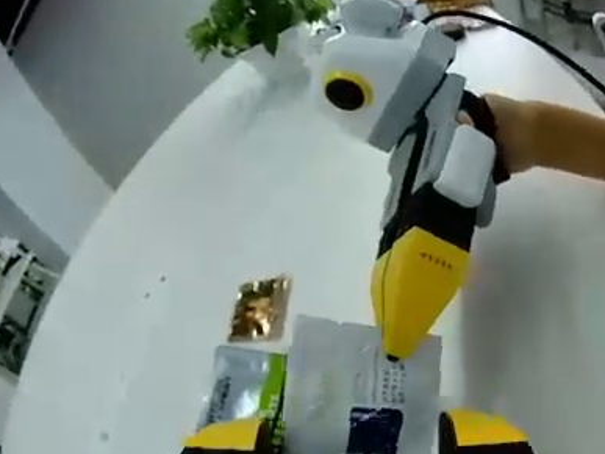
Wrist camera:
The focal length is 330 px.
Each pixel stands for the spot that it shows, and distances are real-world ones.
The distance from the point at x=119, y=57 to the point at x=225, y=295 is 284 centimeters.
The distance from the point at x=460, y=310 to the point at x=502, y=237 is 8 centimeters.
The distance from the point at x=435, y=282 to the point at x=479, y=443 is 6 centimeters.
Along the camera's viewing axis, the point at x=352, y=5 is 16 centimeters out.
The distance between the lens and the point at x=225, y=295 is 35 centimeters.
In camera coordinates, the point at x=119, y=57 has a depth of 222 centimeters.
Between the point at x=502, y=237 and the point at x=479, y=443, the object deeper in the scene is the point at x=502, y=237.
